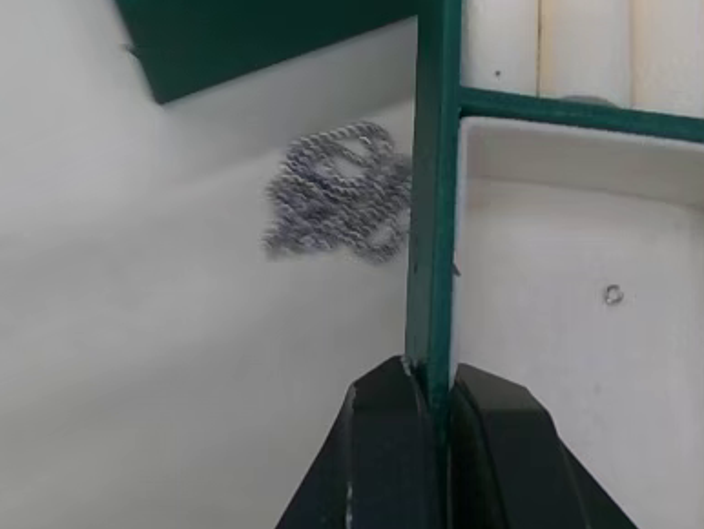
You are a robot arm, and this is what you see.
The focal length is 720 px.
[request] Find the real distance, not the image one, between pixel 683,413 and pixel 321,276.
1. 7 centimeters
2. 10 centimeters
[reply] 2
[request] Find the depth of pixel 281,86.
1. 9 centimeters
2. 13 centimeters
3. 20 centimeters
[reply] 3
[request] Tell me the distance between the camera and pixel 681,489.
1. 6 centimeters
2. 20 centimeters
3. 37 centimeters
4. 11 centimeters
[reply] 4
[request] Seen from the camera, which is farther off, pixel 491,70 or pixel 502,422?
1. pixel 502,422
2. pixel 491,70
[reply] 2
[request] Quick sanity check: pixel 385,442 more than 10 centimeters out from the camera?
1. No
2. Yes
[reply] 1
[request] Of pixel 321,276 and pixel 683,413, which is a longer way from the camera?
1. pixel 683,413
2. pixel 321,276
[reply] 2
